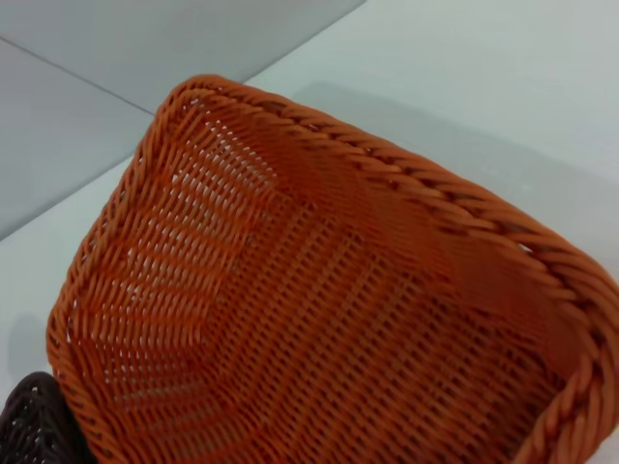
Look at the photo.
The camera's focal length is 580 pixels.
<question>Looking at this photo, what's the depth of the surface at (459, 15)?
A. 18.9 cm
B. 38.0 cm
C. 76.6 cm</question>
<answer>B</answer>
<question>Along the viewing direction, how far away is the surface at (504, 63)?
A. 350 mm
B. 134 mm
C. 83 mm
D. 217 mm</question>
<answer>A</answer>
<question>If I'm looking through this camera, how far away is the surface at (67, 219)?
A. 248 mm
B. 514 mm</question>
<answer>B</answer>
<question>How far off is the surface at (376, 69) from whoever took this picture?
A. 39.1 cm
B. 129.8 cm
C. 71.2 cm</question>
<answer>A</answer>
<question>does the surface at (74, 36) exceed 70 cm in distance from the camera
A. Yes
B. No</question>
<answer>B</answer>
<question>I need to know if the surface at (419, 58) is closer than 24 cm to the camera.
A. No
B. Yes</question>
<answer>A</answer>
